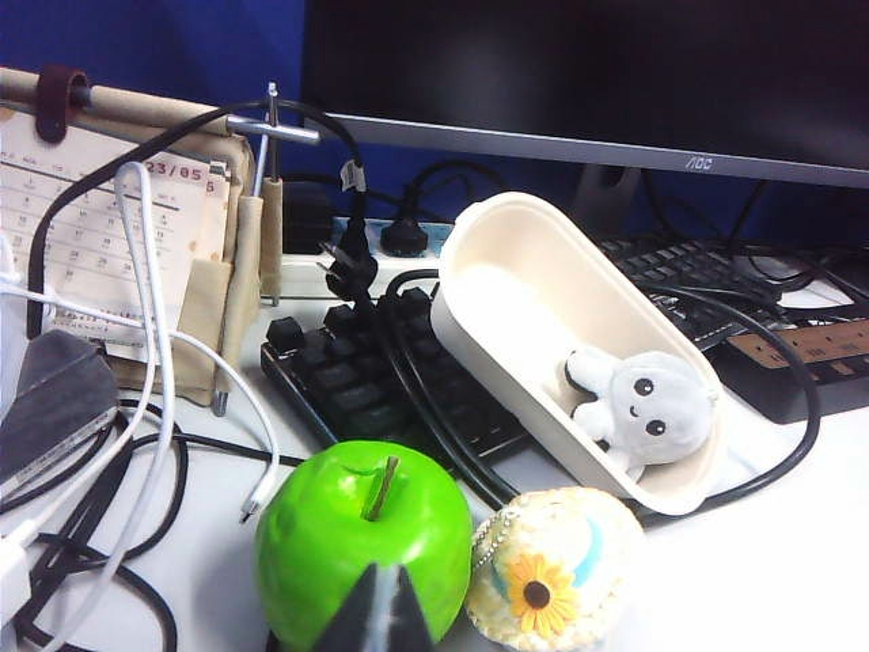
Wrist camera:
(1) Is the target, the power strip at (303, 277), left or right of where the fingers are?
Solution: left
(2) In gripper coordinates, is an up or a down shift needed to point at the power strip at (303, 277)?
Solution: down
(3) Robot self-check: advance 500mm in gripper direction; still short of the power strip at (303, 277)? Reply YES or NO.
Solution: NO
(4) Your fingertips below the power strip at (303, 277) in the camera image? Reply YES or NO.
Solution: YES
